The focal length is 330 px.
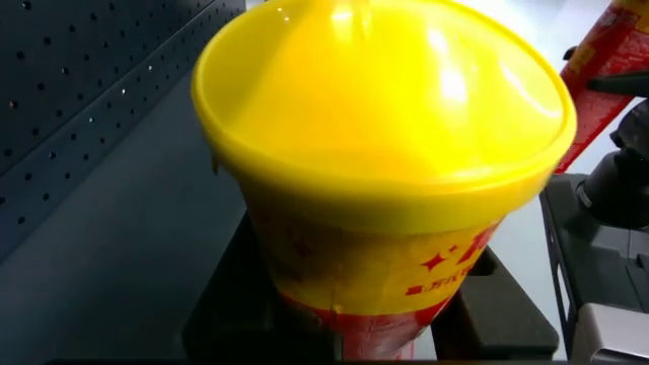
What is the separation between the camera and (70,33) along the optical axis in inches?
11.40

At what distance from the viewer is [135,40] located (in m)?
0.365

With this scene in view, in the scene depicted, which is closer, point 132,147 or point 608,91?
point 608,91

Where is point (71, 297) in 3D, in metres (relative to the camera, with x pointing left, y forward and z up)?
(0.184, 0.242, -0.079)

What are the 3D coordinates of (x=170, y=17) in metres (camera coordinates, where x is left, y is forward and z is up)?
(0.192, 0.415, 0.214)

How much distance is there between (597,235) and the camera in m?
0.403

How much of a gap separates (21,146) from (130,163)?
3.37 inches

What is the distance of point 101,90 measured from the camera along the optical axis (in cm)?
33.2

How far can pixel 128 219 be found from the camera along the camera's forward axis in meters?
0.288

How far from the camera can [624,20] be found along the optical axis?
0.277m

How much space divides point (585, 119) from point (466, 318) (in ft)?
1.156

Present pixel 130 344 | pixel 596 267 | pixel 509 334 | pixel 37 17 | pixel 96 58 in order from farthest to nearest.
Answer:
pixel 596 267 > pixel 96 58 > pixel 37 17 > pixel 130 344 > pixel 509 334

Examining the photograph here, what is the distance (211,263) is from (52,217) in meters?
0.153

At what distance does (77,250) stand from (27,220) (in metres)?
0.053

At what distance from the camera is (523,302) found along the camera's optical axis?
0.071m

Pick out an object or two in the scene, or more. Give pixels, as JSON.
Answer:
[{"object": "yellow lid", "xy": [385, 132]}]

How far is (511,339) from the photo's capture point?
6.4cm

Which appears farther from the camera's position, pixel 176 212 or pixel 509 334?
pixel 176 212
